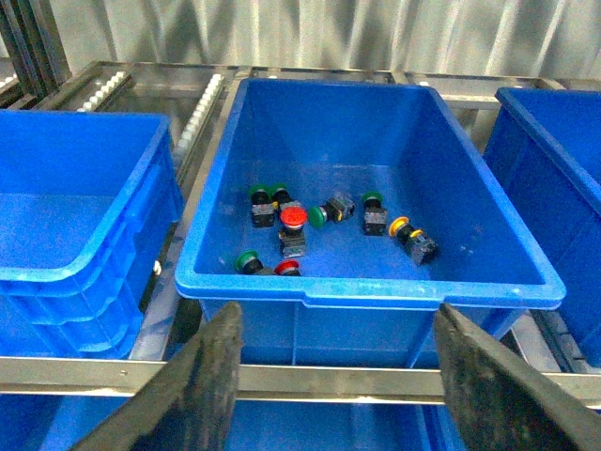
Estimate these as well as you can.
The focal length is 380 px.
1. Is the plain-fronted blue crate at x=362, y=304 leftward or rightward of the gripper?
right
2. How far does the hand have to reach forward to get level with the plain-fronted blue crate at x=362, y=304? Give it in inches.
~6.7 inches
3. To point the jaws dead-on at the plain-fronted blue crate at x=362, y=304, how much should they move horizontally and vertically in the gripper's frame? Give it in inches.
right by 1.8 inches, then down by 5.8 inches
